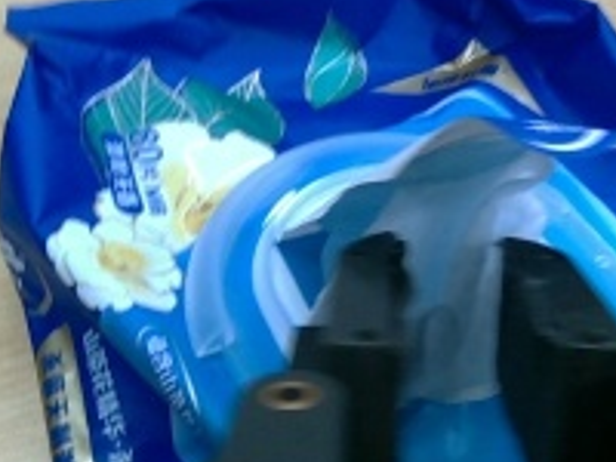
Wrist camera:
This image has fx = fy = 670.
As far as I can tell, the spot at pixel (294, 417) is seven centimetres from the camera.
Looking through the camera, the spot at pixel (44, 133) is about fifteen centimetres away.
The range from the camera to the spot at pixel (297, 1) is eighteen centimetres.
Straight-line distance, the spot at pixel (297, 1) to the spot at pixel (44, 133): seven centimetres.
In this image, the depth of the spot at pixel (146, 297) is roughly thirteen centimetres.
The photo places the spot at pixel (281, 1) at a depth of eighteen centimetres.
